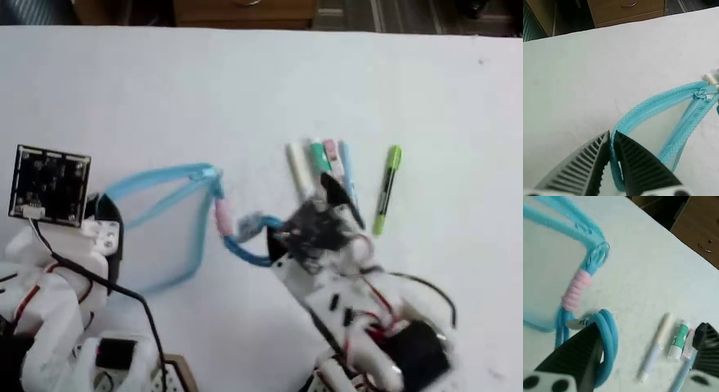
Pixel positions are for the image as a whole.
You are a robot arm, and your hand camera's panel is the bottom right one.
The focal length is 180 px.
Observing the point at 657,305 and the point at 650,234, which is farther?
the point at 650,234

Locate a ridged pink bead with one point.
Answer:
(575, 291)

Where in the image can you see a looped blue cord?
(608, 338)

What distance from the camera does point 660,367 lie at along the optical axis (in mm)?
305

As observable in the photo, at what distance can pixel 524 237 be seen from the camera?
35.9 cm

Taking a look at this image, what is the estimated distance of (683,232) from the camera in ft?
3.967

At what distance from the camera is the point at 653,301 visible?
0.370 m

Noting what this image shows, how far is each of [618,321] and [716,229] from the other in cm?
103.9

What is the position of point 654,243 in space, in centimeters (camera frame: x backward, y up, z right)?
(-45.9, 12.7, 8.2)

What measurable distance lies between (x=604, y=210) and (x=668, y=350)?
36.4cm

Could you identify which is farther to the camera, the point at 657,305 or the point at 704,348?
the point at 657,305

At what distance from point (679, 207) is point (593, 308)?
1.709 metres

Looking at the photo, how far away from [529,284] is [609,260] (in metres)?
0.160

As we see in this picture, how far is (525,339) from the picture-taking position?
27.2 centimetres

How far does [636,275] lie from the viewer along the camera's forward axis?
0.392 metres

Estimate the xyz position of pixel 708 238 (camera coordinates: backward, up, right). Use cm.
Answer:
(-114.5, 34.4, 54.2)

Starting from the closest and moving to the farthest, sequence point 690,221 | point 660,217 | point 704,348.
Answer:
1. point 704,348
2. point 690,221
3. point 660,217

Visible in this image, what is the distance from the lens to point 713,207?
1025mm

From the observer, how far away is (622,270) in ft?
1.274
